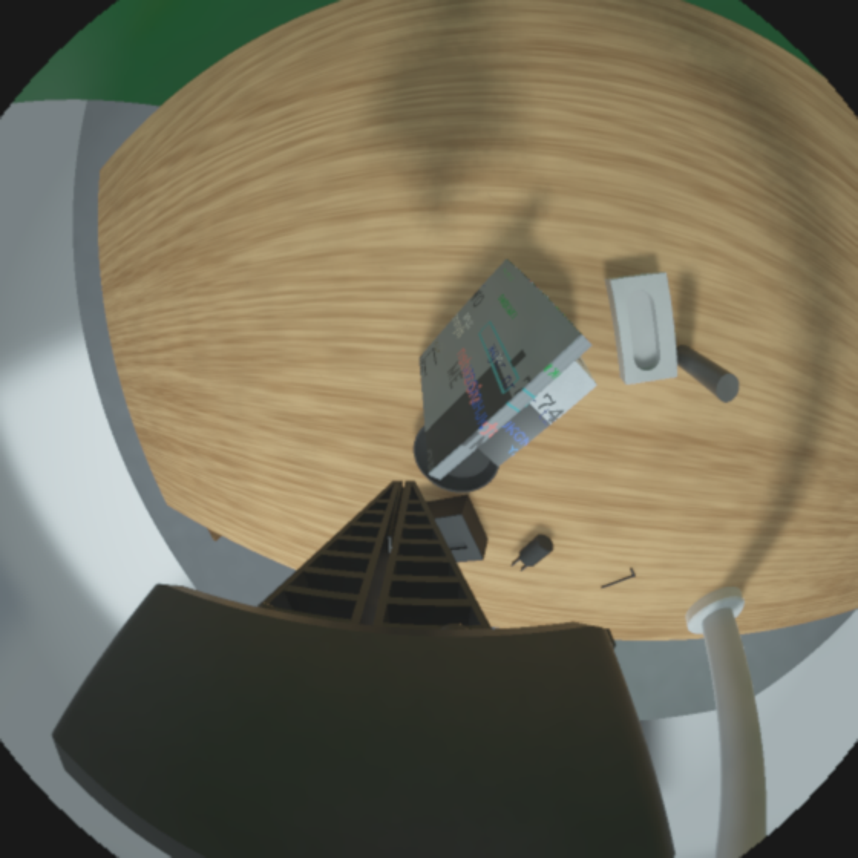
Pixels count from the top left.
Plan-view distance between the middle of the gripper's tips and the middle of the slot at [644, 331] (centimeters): 13.5
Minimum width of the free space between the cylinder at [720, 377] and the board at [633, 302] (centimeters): 0.4
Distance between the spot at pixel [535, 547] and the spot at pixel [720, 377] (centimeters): 22.4
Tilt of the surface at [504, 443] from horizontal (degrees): 0
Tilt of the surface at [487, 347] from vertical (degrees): 26
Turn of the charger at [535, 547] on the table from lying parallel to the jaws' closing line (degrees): 63
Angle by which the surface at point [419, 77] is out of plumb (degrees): 90
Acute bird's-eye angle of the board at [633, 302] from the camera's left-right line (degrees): 72
